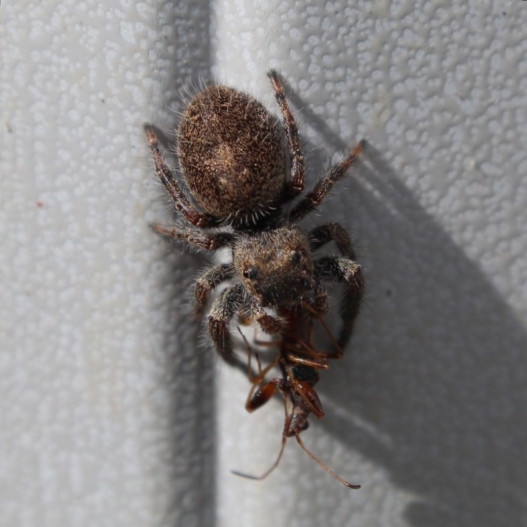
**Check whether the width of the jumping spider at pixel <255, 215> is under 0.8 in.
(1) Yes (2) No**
(1) Yes

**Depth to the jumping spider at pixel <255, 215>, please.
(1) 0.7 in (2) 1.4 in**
(2) 1.4 in

